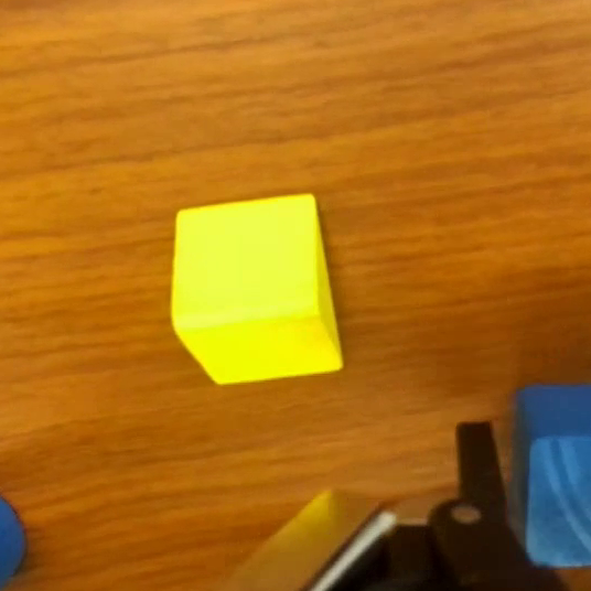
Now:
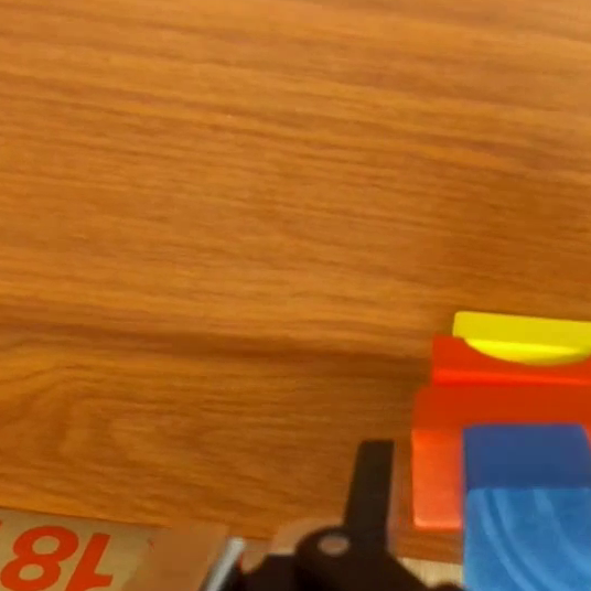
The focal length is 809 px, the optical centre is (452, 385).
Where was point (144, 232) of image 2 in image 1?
out of view
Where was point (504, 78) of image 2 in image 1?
out of view
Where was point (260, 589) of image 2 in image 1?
on the gripper
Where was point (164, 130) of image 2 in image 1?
out of view
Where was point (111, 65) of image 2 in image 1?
out of view
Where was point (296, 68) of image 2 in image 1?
out of view
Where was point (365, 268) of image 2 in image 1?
out of view
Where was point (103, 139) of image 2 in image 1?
out of view
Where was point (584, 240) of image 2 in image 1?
out of view
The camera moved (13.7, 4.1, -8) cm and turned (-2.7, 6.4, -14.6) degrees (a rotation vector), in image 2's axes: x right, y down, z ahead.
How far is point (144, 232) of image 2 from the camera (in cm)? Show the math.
In image 1: out of view, so can't triangulate
Depth by eye: about 26.5 cm
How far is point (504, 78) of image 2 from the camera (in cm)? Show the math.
In image 1: out of view, so can't triangulate
Depth by eye: about 24.7 cm
